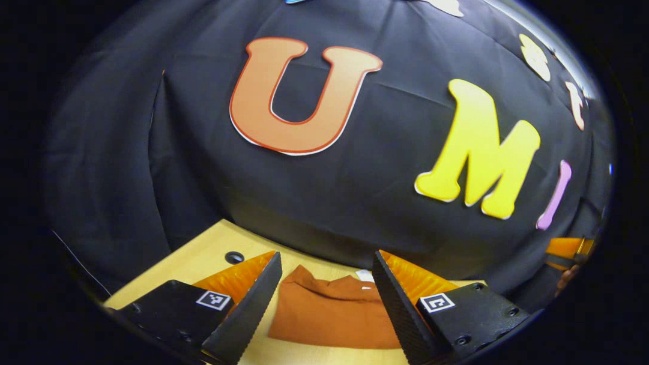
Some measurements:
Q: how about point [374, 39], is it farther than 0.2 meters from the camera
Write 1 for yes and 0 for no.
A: 1
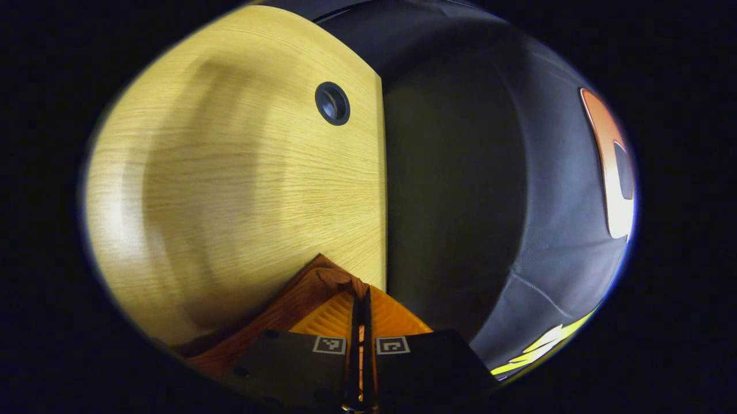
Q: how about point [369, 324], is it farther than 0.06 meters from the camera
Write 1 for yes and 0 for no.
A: 1
